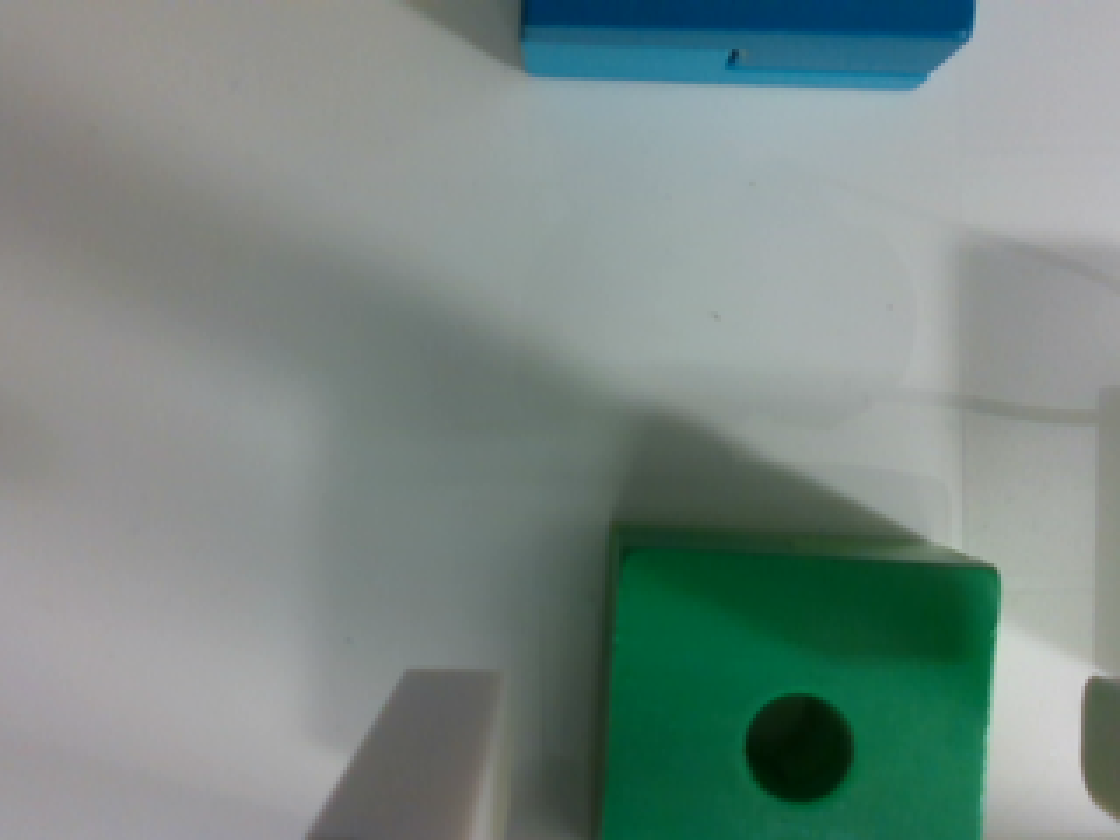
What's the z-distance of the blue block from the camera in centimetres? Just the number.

17.1

